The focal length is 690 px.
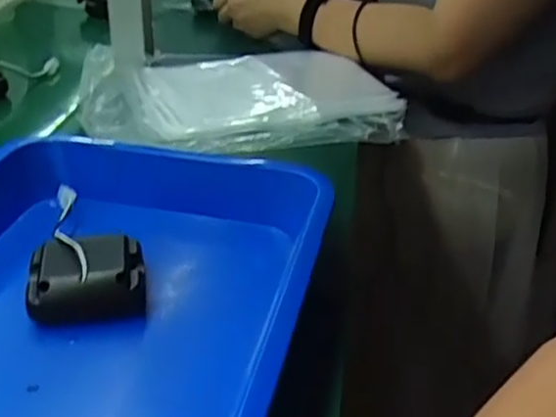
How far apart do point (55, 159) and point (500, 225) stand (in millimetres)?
672

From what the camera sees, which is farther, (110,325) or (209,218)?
(209,218)

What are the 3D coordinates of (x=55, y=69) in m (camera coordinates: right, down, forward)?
(-0.273, -0.171, 0.831)

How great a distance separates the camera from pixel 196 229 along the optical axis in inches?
20.85

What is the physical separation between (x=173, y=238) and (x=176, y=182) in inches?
1.72

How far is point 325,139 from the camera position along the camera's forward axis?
26.03 inches

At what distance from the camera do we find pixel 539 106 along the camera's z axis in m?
0.99

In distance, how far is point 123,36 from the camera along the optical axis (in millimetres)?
803

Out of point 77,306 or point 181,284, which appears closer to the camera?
point 77,306

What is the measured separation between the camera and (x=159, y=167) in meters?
0.53

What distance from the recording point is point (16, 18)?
1147 millimetres

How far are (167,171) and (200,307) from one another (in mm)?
126

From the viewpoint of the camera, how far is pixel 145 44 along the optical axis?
0.81 meters

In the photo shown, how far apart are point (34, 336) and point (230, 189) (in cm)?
18.9

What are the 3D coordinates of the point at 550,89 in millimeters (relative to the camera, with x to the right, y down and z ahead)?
(376, -164, 967)

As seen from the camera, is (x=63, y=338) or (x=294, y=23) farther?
(x=294, y=23)

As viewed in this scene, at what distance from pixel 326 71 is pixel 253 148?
212 millimetres

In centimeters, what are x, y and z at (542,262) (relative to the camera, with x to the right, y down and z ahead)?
(42.4, 8.7, 112.1)

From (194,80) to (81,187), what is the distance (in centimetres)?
24.9

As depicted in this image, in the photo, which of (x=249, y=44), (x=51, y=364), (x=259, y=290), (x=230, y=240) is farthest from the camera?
(x=249, y=44)

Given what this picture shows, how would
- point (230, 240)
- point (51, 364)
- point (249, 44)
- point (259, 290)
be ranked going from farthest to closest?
1. point (249, 44)
2. point (230, 240)
3. point (259, 290)
4. point (51, 364)

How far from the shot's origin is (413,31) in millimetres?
859

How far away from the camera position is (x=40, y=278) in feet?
1.36
